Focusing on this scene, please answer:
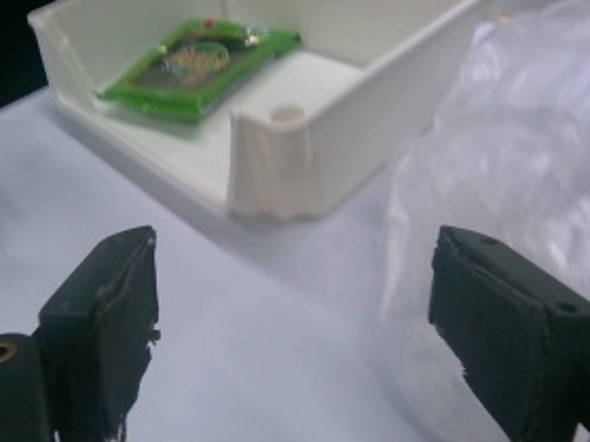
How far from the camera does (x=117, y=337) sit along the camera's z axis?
0.237 feet

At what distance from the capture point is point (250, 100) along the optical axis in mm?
367

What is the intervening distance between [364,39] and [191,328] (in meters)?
0.263

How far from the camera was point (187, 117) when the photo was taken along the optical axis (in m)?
0.347

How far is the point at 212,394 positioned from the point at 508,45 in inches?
8.78

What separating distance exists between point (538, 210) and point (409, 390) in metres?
0.092

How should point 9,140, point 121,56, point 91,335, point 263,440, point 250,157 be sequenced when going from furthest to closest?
point 121,56
point 9,140
point 250,157
point 263,440
point 91,335

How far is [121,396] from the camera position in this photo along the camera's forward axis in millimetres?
74

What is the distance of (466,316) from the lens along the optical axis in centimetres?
9.0

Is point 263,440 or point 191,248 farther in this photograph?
point 191,248

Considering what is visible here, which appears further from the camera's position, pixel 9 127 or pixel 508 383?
pixel 9 127

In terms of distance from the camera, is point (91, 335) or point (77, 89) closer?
point (91, 335)

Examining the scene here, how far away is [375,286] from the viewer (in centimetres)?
23.7

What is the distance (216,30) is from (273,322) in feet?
0.982

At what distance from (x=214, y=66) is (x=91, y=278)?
32.9 centimetres

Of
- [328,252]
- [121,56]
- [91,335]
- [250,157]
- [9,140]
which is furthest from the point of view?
[121,56]

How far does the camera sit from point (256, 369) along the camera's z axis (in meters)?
0.212

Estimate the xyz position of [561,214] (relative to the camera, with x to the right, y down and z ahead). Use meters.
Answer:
(0.074, -0.002, 0.134)

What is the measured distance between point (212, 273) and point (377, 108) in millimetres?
125

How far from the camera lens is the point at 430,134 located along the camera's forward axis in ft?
0.714

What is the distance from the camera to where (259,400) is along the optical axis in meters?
0.202

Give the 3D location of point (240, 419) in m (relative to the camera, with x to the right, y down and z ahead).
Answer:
(-0.024, 0.087, 0.197)

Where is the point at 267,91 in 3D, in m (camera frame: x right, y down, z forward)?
(-0.023, -0.104, 0.372)
